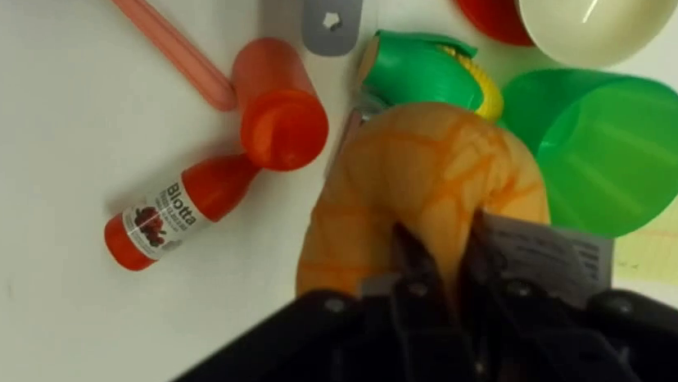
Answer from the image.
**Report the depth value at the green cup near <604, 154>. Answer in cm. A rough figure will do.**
29 centimeters

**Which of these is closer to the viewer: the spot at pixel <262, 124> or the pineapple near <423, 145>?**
The pineapple near <423, 145>

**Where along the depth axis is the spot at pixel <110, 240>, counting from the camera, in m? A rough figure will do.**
0.31 meters

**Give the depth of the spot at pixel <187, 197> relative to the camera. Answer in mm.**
304 millimeters

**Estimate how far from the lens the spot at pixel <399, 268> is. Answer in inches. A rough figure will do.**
6 inches

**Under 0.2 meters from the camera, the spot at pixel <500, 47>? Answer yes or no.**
No

